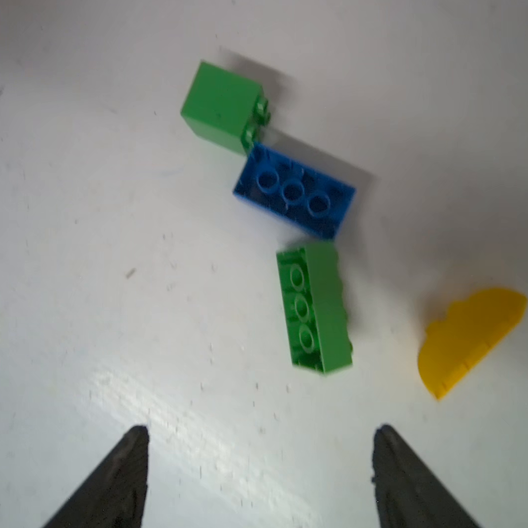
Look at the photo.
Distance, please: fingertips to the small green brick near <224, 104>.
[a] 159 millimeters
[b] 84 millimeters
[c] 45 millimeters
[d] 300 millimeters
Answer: a
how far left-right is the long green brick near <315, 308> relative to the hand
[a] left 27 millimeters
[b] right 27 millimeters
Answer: b
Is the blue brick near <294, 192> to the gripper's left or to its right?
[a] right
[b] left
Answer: a
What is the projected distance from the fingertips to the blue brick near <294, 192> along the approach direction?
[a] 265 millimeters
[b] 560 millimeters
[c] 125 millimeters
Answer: c
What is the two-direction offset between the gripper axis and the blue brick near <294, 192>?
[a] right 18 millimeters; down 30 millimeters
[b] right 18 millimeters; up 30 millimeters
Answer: b
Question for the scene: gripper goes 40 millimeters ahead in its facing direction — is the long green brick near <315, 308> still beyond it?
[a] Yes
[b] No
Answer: a
